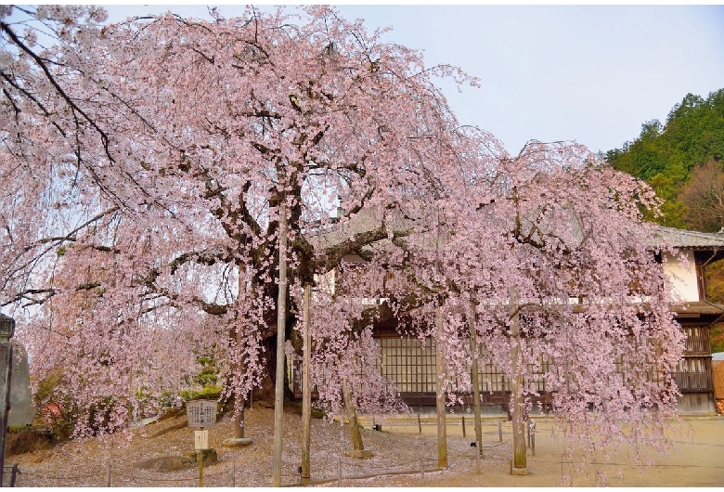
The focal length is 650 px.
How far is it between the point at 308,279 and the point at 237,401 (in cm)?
225

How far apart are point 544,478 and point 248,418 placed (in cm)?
530

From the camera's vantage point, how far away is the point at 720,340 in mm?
27297

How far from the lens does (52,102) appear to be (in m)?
6.38

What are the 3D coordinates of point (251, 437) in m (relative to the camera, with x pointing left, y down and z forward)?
(1.90, 3.28, 11.14)

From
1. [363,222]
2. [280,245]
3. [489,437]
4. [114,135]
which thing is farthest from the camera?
[363,222]

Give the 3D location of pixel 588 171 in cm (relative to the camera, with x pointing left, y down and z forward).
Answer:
(-336, -111, 968)

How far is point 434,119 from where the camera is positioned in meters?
9.57

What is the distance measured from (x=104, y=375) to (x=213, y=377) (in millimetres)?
9297

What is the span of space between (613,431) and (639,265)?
9.28 feet

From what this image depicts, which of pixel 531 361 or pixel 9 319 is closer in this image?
pixel 9 319

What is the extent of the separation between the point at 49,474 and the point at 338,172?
624 cm

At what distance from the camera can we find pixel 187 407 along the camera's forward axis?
9367 mm

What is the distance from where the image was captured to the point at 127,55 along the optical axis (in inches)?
352

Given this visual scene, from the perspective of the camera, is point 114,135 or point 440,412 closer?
point 114,135

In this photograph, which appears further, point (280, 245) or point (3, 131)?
point (280, 245)

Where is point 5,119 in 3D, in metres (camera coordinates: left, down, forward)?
(2.70, -0.96, 4.93)

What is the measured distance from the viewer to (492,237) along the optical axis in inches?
363

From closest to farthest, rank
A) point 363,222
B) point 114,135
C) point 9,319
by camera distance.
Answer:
1. point 9,319
2. point 114,135
3. point 363,222

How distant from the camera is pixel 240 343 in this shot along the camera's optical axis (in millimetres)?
10008

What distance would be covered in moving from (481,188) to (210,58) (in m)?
4.27

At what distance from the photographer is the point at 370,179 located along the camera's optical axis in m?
9.30

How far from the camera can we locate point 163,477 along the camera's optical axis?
9539 mm
